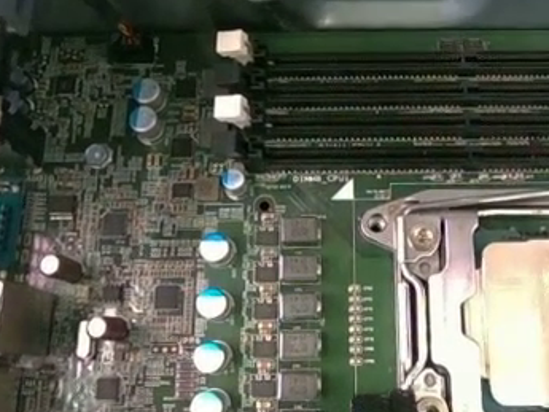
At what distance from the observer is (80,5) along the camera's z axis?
0.182 meters

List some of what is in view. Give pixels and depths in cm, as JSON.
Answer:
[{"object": "green motherboard", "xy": [161, 264], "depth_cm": 18.3}]

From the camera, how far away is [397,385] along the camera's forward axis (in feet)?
0.552

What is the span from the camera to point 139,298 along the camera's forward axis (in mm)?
181

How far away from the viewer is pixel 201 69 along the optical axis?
0.646 ft

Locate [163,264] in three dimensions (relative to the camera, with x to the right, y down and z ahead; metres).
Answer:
(-0.031, 0.016, 0.183)

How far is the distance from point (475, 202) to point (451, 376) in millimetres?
48

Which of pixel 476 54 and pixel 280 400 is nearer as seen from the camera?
pixel 280 400

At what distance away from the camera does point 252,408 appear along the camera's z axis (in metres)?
0.171

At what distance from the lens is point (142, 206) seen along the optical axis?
18.8 centimetres

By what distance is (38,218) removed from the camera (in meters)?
0.190

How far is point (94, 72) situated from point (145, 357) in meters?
0.087

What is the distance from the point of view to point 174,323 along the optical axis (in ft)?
0.586

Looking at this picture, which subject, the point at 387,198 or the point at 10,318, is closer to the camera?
the point at 10,318

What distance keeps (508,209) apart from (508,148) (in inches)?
0.76

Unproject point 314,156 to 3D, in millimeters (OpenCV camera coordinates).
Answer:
(12, -14, 184)

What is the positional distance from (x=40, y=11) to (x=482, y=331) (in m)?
0.154
